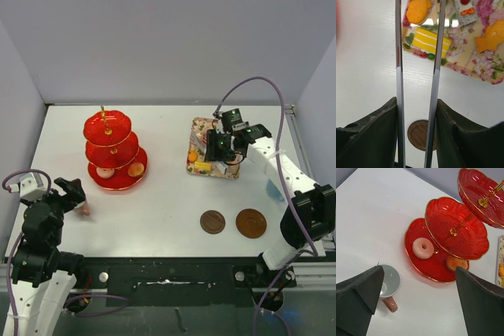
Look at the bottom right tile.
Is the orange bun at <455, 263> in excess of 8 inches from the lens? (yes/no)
yes
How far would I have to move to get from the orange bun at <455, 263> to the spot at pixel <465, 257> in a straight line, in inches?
4.1 inches
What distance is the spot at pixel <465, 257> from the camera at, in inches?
12.5 inches
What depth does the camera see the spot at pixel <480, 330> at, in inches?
3.2 inches
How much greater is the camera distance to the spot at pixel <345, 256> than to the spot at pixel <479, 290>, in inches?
10.5 inches
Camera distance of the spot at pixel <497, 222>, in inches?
9.5 inches
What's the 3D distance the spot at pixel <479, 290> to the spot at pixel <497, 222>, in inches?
7.9 inches
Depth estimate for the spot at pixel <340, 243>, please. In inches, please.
14.2 inches
